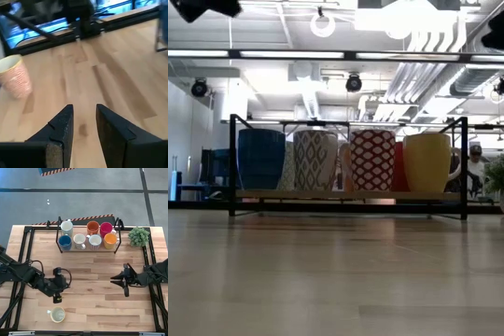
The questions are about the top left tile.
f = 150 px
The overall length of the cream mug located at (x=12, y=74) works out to 13 cm.
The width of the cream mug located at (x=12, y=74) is 8 cm.
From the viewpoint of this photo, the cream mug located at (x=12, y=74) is 39 cm away.
